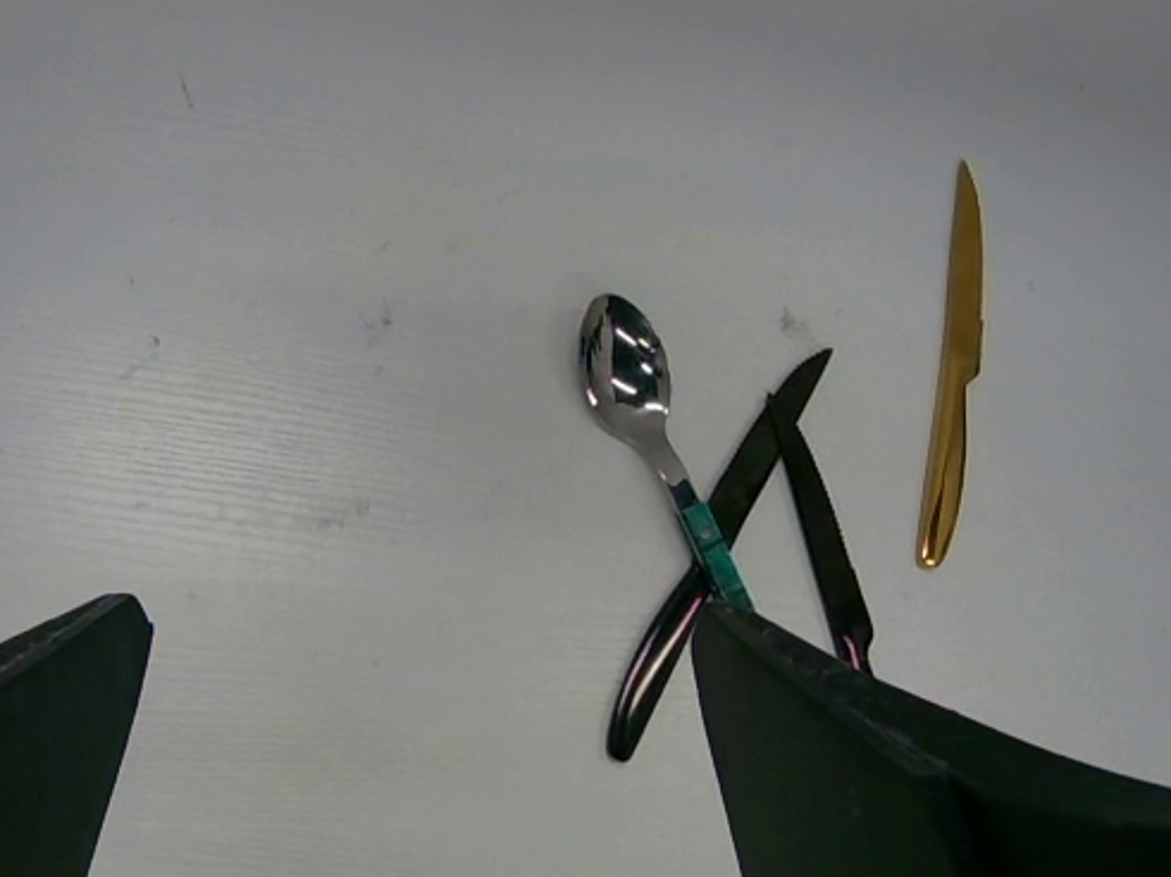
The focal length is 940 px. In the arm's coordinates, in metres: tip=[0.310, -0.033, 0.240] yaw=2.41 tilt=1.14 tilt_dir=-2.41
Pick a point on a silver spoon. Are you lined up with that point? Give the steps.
Silver spoon: at (623, 368)
Where the gripper would land if lowered vertically: (318, 691)
Gap right in the picture: about 0.119 m
Gap up in the picture: about 0.134 m
Picture right, in the arm's axes = (cos(yaw), sin(yaw)) = (cos(2.41), sin(2.41)) = (-0.744, 0.668)
Picture up, in the arm's axes = (-sin(yaw), cos(yaw)) = (-0.668, -0.744)
Move = gap right * picture right + gap up * picture up = 0.119 * (-0.744, 0.668) + 0.134 * (-0.668, -0.744) = (-0.178, -0.020) m
Goal = tip + move = (0.310, -0.033) + (-0.178, -0.020) = (0.132, -0.053) m
Length of the move = sqrt((-0.178)^2 + (-0.020)^2) = 0.179 m
Lined up (within 0.02 m)? 0.179 >= 0.02, so no
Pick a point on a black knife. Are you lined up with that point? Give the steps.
Black knife: at (757, 456)
Where the gripper would land if lowered vertically: (318, 691)
Gap right in the picture: about 0.189 m
Gap up in the picture: about 0.105 m
Picture right, in the arm's axes = (cos(yaw), sin(yaw)) = (cos(2.41), sin(2.41)) = (-0.744, 0.668)
Picture up, in the arm's axes = (-sin(yaw), cos(yaw)) = (-0.668, -0.744)
Move = gap right * picture right + gap up * picture up = 0.189 * (-0.744, 0.668) + 0.105 * (-0.668, -0.744) = (-0.211, 0.048) m
Goal = tip + move = (0.310, -0.033) + (-0.211, 0.048) = (0.099, 0.015) m
Length of the move = sqrt((-0.211)^2 + 0.048^2) = 0.216 m
Lined up (within 0.02 m)? 0.216 >= 0.02, so no
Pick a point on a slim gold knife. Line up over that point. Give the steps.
Slim gold knife: at (964, 284)
Where the gripper would land if lowered vertically: (318, 691)
Gap right in the picture: about 0.308 m
Gap up in the picture: about 0.202 m
Picture right, in the arm's axes = (cos(yaw), sin(yaw)) = (cos(2.41), sin(2.41)) = (-0.744, 0.668)
Picture up, in the arm's axes = (-sin(yaw), cos(yaw)) = (-0.668, -0.744)
Move = gap right * picture right + gap up * picture up = 0.308 * (-0.744, 0.668) + 0.202 * (-0.668, -0.744) = (-0.364, 0.055) m
Goal = tip + move = (0.310, -0.033) + (-0.364, 0.055) = (-0.054, 0.022) m
Length of the move = sqrt((-0.364)^2 + 0.055^2) = 0.368 m
Lined up before the move (within 0.02 m)? 0.368 >= 0.02, so no
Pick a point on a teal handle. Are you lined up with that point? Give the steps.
Teal handle: at (697, 520)
Where the gripper would land if lowered vertically: (318, 691)
Gap right in the picture: about 0.154 m
Gap up in the picture: about 0.072 m
Picture right, in the arm's axes = (cos(yaw), sin(yaw)) = (cos(2.41), sin(2.41)) = (-0.744, 0.668)
Picture up, in the arm's axes = (-sin(yaw), cos(yaw)) = (-0.668, -0.744)
Move = gap right * picture right + gap up * picture up = 0.154 * (-0.744, 0.668) + 0.072 * (-0.668, -0.744) = (-0.163, 0.049) m
Goal = tip + move = (0.310, -0.033) + (-0.163, 0.049) = (0.147, 0.016) m
Length of the move = sqrt((-0.163)^2 + 0.049^2) = 0.170 m
Lined up (within 0.02 m)? 0.170 >= 0.02, so no
